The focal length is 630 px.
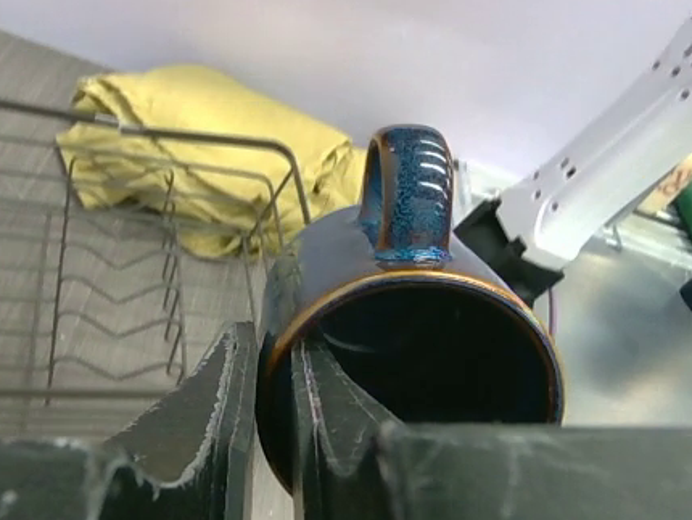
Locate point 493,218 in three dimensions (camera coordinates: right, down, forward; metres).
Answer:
(0.117, -0.034, 0.521)

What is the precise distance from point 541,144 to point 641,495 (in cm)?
83.0

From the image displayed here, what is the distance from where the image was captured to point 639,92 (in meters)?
0.45

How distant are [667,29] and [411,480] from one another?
0.80 m

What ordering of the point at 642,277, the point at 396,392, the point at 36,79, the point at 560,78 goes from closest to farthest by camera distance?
the point at 396,392
the point at 36,79
the point at 560,78
the point at 642,277

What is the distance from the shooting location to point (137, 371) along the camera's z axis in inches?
18.42

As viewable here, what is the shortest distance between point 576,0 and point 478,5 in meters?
0.10

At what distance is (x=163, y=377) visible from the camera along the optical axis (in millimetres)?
474

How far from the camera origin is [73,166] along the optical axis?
0.57 m

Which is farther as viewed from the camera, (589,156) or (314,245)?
(589,156)

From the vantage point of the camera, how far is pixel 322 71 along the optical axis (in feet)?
2.49

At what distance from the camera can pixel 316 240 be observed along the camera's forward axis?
0.16 meters

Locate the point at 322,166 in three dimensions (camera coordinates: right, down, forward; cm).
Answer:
(-2.6, -9.8, 66.4)

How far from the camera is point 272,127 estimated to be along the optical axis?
0.68 metres

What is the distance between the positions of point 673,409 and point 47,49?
786 millimetres

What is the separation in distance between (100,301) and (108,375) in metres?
0.07

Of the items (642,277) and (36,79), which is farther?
(642,277)

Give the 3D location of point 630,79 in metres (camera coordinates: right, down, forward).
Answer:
(0.324, -0.207, 0.752)

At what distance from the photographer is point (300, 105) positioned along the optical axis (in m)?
0.79

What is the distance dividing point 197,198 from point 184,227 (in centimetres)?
3.1

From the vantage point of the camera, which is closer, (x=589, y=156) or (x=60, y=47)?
(x=589, y=156)

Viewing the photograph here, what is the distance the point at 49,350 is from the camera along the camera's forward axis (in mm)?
452

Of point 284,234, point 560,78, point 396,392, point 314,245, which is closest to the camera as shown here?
point 314,245
